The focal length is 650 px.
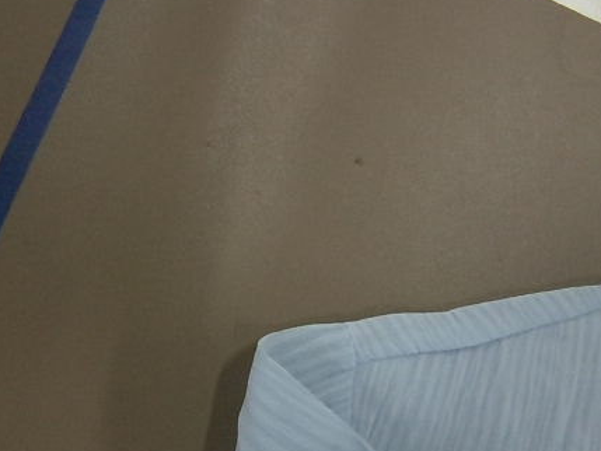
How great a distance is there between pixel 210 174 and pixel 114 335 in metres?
0.069

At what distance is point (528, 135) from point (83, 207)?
0.630 ft

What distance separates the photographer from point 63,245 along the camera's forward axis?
0.225m

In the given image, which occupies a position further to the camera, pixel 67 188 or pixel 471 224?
pixel 471 224

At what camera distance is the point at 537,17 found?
31.1cm

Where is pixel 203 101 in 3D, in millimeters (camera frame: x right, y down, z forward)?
(-38, -48, 253)

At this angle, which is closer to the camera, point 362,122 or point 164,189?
point 164,189

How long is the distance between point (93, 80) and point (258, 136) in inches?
2.58

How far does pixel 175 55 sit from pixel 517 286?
16.7cm

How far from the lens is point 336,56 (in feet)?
0.904

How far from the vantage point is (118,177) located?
0.776ft

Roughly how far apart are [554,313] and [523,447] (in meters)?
0.056

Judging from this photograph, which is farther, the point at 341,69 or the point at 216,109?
the point at 341,69

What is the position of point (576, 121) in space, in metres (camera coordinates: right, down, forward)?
(0.126, -0.048, 0.302)

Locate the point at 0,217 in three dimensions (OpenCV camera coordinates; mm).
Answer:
(-103, -3, 222)

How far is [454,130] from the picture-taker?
0.926 ft

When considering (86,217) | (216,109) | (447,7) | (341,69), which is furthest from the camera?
(447,7)

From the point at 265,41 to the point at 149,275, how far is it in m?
0.108

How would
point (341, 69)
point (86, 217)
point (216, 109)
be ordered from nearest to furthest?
1. point (86, 217)
2. point (216, 109)
3. point (341, 69)

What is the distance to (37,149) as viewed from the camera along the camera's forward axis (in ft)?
0.757

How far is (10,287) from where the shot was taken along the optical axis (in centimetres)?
21.7

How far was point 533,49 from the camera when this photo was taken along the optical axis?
0.305 metres

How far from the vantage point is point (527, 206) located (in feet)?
0.927
